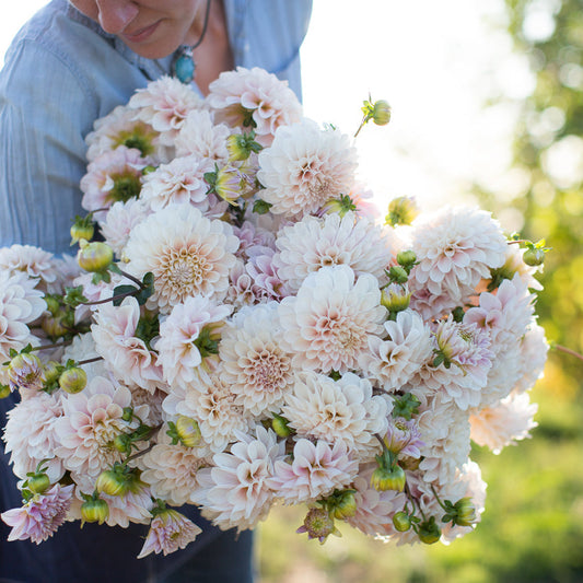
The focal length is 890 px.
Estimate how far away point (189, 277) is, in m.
0.755
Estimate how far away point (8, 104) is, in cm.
86.9
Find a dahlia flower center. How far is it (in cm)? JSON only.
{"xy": [185, 268], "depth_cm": 75.2}
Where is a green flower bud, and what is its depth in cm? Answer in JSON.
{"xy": [94, 256], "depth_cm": 72.7}
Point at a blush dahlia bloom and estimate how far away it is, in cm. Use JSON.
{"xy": [330, 247], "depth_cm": 76.5}
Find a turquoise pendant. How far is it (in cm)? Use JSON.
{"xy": [184, 65], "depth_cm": 102.0}
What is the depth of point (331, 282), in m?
0.730
